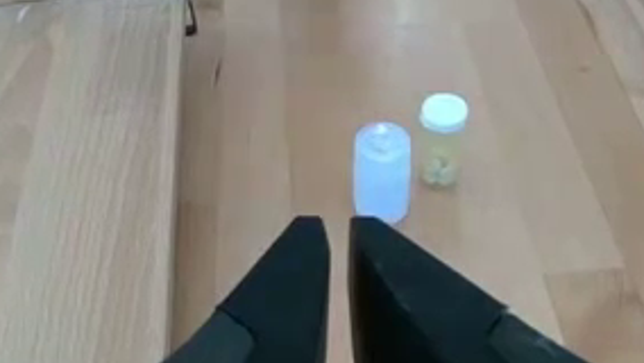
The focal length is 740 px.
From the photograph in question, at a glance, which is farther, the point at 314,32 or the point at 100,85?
the point at 314,32

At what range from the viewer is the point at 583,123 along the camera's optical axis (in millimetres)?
510

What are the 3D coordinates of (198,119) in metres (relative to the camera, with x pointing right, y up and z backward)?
(-0.091, 0.046, -0.530)

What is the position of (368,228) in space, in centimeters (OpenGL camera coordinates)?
(0.6, -0.6, -10.4)

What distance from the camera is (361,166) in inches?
16.93

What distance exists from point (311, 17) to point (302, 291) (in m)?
0.541

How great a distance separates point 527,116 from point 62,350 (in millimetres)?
336

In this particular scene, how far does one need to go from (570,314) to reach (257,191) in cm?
20.1

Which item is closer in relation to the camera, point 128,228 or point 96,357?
point 96,357

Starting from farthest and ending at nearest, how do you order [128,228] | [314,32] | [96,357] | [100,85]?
[314,32], [100,85], [128,228], [96,357]

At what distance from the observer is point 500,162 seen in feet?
1.609

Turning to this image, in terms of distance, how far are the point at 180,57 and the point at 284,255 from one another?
43.4 centimetres

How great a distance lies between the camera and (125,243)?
1.326 ft

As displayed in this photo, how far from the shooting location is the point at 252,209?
1.552 feet

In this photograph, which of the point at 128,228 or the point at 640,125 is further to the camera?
the point at 640,125

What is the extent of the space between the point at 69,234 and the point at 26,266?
2.9 centimetres

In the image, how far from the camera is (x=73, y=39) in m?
0.524

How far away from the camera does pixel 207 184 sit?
0.487m

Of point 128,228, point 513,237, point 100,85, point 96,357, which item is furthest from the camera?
point 100,85

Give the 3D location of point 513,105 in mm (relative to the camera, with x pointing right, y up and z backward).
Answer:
(133, 54, -524)

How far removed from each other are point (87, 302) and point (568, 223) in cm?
28.4

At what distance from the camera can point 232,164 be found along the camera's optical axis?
49.8 centimetres

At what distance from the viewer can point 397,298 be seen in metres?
0.082
